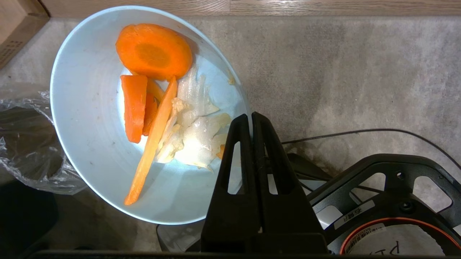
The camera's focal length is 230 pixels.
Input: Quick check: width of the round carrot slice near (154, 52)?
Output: 4.0 centimetres
